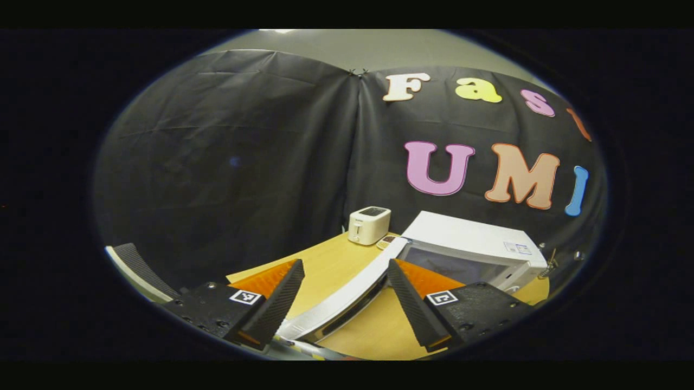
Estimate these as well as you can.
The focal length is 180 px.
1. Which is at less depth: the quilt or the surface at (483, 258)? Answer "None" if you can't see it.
None
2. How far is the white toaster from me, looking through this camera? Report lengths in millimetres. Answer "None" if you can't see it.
around 684 mm
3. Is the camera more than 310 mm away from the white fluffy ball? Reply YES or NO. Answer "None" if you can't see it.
None
